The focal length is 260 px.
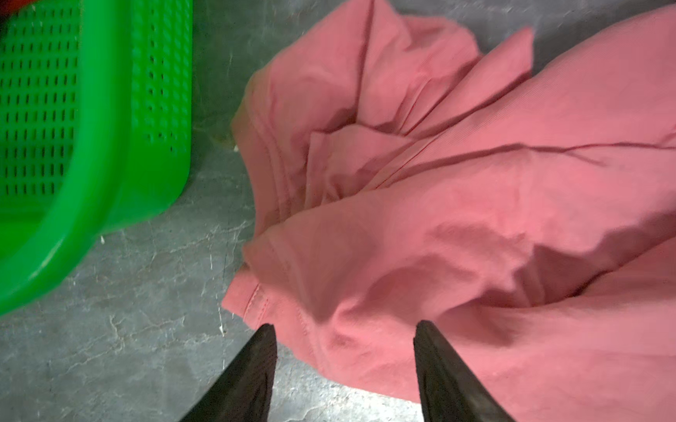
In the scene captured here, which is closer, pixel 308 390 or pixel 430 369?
pixel 430 369

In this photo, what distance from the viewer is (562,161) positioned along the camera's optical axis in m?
0.141

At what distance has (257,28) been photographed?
18.2cm

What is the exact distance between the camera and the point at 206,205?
0.181 meters

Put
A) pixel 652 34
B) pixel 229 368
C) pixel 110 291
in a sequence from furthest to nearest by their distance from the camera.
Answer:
pixel 110 291
pixel 652 34
pixel 229 368

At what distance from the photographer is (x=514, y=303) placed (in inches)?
5.60

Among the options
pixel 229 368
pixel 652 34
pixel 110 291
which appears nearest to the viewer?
pixel 229 368

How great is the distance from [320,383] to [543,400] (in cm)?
12.7

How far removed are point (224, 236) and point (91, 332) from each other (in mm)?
108

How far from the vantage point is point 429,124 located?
5.81 inches

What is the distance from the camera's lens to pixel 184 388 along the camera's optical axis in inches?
7.03

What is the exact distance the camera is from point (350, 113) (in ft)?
0.524

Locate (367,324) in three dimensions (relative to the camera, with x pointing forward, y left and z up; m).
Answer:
(0.135, -0.015, -0.054)

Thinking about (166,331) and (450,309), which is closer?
(450,309)

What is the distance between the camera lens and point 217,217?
18.0 cm

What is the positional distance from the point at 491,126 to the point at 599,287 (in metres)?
0.100

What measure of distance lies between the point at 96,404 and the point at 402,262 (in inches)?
8.59

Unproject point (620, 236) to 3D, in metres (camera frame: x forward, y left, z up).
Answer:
(0.145, -0.162, -0.014)

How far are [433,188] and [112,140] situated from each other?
0.136 metres

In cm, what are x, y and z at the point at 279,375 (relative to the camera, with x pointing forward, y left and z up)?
(17.4, 3.7, -9.8)

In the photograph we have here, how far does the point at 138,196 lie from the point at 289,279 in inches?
3.25

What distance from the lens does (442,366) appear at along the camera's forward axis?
7.3 cm

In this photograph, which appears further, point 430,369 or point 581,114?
point 581,114
